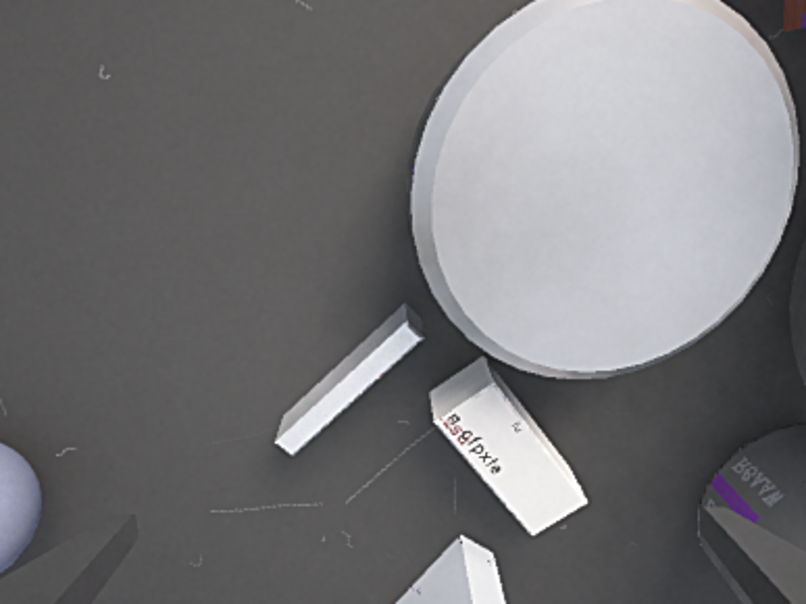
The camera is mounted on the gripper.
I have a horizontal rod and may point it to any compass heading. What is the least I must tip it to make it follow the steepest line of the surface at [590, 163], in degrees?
0 deg

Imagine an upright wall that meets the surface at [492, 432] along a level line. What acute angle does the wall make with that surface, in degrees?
90 deg

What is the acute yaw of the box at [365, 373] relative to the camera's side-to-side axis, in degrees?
44 deg

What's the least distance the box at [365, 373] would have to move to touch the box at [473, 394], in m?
0.019 m

